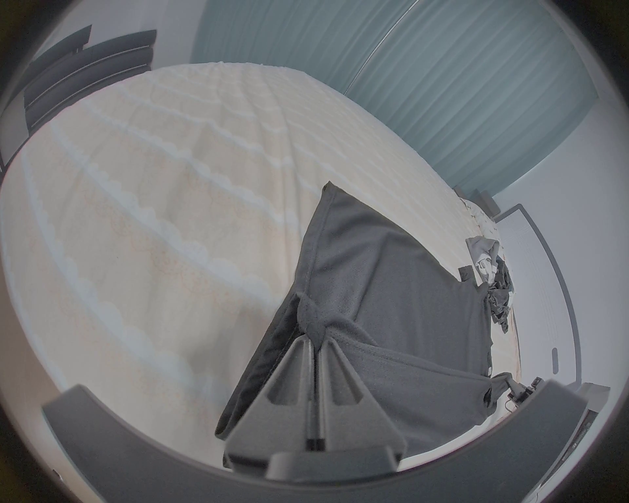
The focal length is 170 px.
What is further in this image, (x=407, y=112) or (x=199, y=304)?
(x=407, y=112)

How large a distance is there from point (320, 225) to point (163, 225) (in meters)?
0.149

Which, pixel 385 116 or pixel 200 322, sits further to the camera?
pixel 385 116

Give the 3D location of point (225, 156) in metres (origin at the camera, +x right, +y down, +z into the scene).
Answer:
(-0.102, -0.112, 0.170)

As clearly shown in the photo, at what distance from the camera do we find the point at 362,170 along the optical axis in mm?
314

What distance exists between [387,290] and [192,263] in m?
0.196

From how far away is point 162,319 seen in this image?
0.084m

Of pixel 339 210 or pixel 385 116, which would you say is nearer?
pixel 339 210

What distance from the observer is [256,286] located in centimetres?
12.8

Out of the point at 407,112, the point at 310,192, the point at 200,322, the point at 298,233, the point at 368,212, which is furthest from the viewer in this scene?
the point at 407,112

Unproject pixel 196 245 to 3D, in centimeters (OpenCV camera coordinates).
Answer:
(-9.1, -0.5, 11.8)

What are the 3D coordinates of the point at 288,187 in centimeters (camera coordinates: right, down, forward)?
(-2.7, -7.5, 18.8)

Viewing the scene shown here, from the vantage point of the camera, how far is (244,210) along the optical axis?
15.3 centimetres

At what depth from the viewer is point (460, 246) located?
18.15 inches

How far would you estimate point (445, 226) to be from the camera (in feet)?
1.482

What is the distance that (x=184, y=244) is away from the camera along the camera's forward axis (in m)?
0.114

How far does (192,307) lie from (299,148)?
259mm

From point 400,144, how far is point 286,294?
977 millimetres

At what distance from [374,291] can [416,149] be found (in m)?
1.653

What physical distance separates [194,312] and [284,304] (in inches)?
2.58

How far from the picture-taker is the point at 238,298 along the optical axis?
117 millimetres

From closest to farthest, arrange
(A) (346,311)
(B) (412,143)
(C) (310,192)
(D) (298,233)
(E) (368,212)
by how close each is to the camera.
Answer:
(A) (346,311)
(D) (298,233)
(C) (310,192)
(E) (368,212)
(B) (412,143)

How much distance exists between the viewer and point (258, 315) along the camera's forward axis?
0.391 ft
